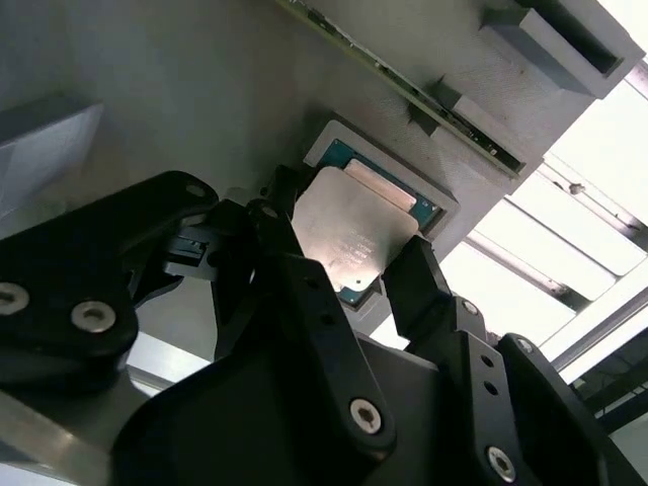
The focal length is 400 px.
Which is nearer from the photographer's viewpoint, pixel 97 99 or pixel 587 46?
pixel 587 46

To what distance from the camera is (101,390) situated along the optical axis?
60 mm

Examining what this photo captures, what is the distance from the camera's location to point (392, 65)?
13.0 centimetres

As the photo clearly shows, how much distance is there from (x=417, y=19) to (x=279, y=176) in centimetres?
6.6

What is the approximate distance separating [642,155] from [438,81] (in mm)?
91

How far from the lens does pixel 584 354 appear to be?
206mm

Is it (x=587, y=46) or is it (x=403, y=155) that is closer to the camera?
(x=587, y=46)

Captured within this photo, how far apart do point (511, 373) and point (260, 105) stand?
4.43 inches

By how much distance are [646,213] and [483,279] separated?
0.234 feet

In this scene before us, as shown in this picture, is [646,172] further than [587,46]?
Yes

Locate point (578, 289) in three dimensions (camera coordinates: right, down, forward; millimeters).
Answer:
(120, 23, 186)

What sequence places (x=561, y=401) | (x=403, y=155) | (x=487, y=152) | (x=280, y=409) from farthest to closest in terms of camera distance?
1. (x=403, y=155)
2. (x=487, y=152)
3. (x=561, y=401)
4. (x=280, y=409)

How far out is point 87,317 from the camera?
0.060 metres

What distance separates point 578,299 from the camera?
0.628 feet

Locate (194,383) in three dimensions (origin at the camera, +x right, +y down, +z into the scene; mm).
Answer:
(-20, 23, 64)

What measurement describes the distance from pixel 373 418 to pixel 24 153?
113 mm

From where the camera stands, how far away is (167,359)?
0.205 meters

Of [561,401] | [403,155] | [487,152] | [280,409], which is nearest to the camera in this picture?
[280,409]

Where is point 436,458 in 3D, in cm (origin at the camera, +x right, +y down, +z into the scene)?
(2.0, 3.7, 6.8)

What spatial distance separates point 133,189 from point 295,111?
0.217 ft

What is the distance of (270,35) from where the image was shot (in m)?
0.127

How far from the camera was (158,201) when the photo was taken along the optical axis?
93 mm

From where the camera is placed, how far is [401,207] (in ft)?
0.467
